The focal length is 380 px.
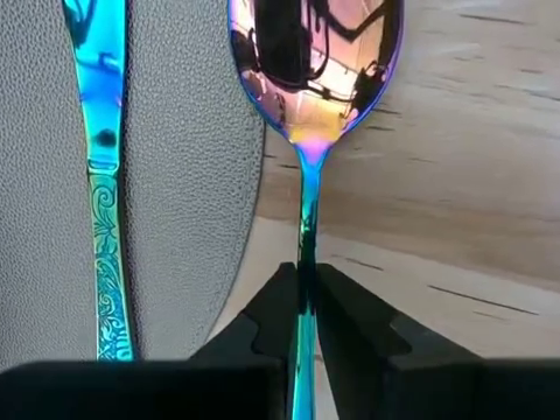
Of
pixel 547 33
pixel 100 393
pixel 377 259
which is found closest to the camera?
pixel 100 393

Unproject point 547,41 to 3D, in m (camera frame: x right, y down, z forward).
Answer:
(0.068, -0.043, 0.099)

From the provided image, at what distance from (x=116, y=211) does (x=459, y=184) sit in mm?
110

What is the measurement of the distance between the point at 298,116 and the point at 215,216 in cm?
5.2

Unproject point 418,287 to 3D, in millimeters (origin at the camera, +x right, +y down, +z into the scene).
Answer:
(45, 25, 126)

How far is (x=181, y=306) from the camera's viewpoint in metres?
0.14

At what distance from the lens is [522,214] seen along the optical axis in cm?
11.4

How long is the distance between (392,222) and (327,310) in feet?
0.15

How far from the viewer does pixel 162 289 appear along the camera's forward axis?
0.459ft

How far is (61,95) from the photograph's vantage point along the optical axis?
0.12 metres

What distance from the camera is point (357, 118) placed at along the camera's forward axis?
91mm

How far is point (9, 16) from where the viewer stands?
0.11 metres

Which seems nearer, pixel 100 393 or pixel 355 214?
pixel 100 393

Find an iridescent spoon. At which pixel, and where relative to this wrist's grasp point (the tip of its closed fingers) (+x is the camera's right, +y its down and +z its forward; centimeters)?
(314, 70), offset (0.1, -5.1, -2.2)

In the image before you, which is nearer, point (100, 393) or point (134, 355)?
point (100, 393)

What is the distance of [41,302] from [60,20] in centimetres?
10.9

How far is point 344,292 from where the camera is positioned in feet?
0.28

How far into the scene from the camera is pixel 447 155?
4.38 inches

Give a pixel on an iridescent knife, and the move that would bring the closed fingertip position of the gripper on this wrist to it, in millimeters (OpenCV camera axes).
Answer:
(104, 175), offset (-64, -31, 13)
